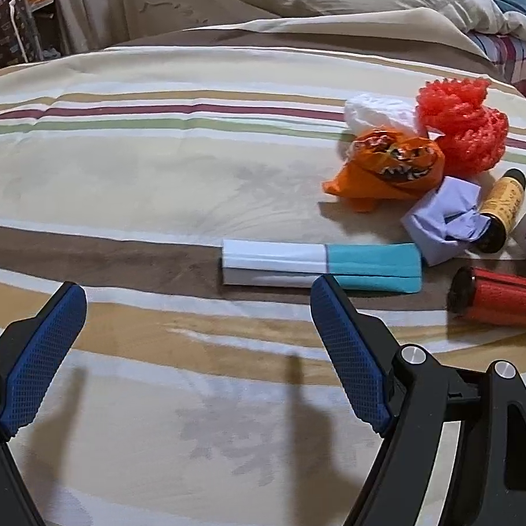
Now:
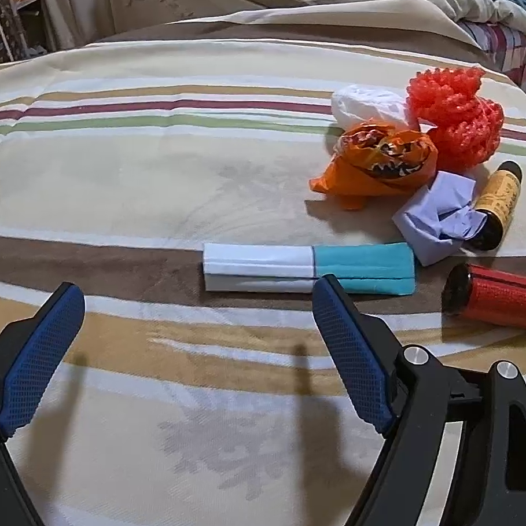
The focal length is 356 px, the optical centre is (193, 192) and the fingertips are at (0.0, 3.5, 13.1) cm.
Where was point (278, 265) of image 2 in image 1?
[293, 261]
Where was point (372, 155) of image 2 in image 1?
[383, 159]
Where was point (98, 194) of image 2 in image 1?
[119, 191]
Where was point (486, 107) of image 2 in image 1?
[492, 116]
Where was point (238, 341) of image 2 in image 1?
[253, 333]
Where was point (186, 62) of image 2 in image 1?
[204, 68]
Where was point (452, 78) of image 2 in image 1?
[459, 88]
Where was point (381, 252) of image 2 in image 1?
[389, 251]
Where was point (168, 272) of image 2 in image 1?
[187, 266]
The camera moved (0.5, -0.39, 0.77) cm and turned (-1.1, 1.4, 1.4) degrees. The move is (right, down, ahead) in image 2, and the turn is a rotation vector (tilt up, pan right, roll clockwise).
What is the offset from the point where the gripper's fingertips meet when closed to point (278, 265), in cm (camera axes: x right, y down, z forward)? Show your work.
Match in image 1: (293, 261)
Lens distortion: small
Without the rotation = (293, 261) rotated by (1.1, -1.4, -1.4) degrees = (285, 251)
Parallax in y = 251 - 265 = -14 px
Pixels from centre = 251 - 192 = 59 px
Depth = (focal length * move down - pixels from centre * move ahead) / parallax = (356 * (-0.39) - 59 * 0.77) / (-14) = (-138.84 - 45.43) / (-14) = -184.27 / (-14) = 13.2 cm
Right of the camera = (x - centre x) * depth / focal length = (278 - 193) * 13.2 / 356 = 3.2 cm
Down from the camera = (y - centre y) * depth / focal length = (265 - 192) * 13.2 / 356 = 2.7 cm
Offset = (right, down, depth) - fingertips = (3.2, 2.7, 13.2) - (0.0, 3.5, 13.1) = (3.2, -0.8, 0.1) cm
Would the fingertips close on that exact spot? maybe
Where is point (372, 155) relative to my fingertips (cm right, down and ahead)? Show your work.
Match in image 1: (383, 159)
Lens distortion: too large to triangulate
Depth ~ 14.4 cm
Right of the camera ~ 8.0 cm
Down from the camera ~ -1.6 cm
Offset = (right, down, depth) - fingertips = (8.0, -1.6, 14.4) - (0.0, 3.5, 13.1) = (8.0, -5.1, 1.3) cm
Would the fingertips close on that exact spot? no
